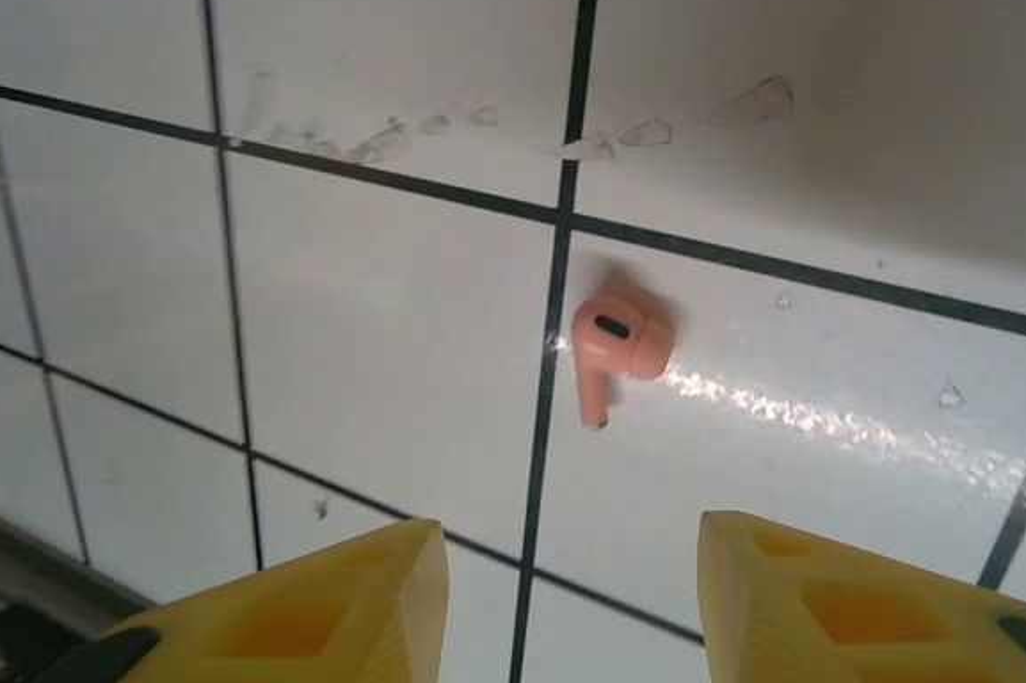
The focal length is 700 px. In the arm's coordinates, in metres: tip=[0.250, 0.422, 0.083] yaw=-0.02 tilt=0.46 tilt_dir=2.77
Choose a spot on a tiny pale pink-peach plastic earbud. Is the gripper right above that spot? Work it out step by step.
Tiny pale pink-peach plastic earbud: pixel (616, 338)
Spot straight below the gripper: (699, 366)
Offset right in the picture ≈ -0.014 m
Offset up in the picture ≈ 0.009 m
Picture right, in the arm's axes = (cos(yaw), sin(yaw)) = (cos(-0.02), sin(-0.02)) = (1.000, -0.020)
Picture up, in the arm's axes = (-sin(yaw), cos(yaw)) = (0.020, 1.000)
Move = offset right × picture right + offset up × picture up = -0.014 × (1.000, -0.020) + 0.009 × (0.020, 1.000) = (-0.014, 0.009) m
Target = tip + move = (0.250, 0.422) + (-0.014, 0.009) = (0.236, 0.431) m
Length of the move = √((-0.014)² + 0.009²) = 0.017 m
Lined up (within 0.02 m)? 0.017 < 0.02, so yes
